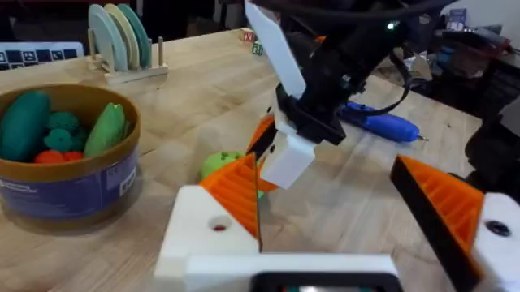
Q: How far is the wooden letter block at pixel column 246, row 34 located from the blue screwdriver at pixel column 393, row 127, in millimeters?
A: 544 millimetres
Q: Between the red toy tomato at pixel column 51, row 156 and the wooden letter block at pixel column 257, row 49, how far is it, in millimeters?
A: 649 millimetres
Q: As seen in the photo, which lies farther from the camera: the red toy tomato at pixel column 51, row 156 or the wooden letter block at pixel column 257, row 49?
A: The wooden letter block
